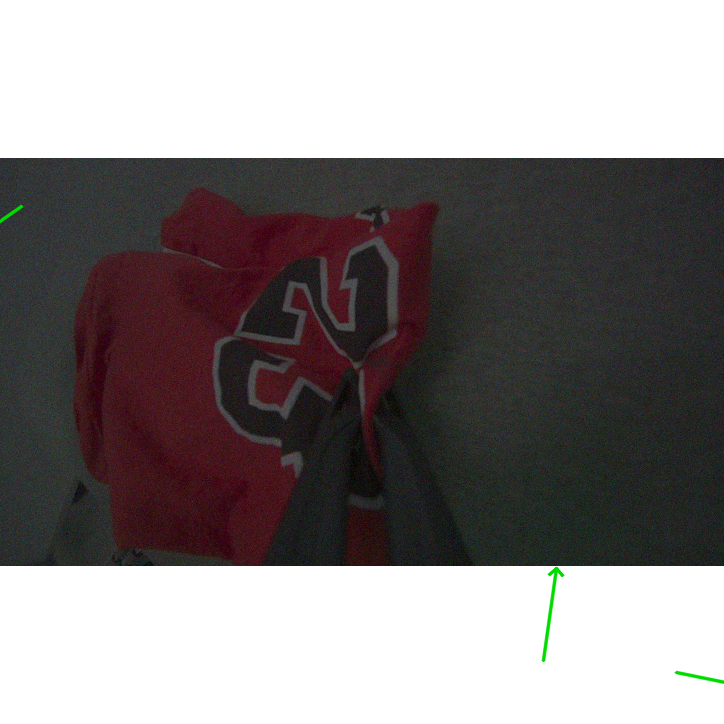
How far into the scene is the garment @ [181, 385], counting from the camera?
14.0 centimeters

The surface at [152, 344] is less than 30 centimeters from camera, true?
yep

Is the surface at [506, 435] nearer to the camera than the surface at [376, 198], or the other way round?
the surface at [506, 435]

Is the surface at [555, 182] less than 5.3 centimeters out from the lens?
nope

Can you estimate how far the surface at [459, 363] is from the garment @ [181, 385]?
13.5 centimeters

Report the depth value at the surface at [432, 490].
6.0 centimeters

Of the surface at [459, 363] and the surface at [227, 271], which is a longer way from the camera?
the surface at [227, 271]

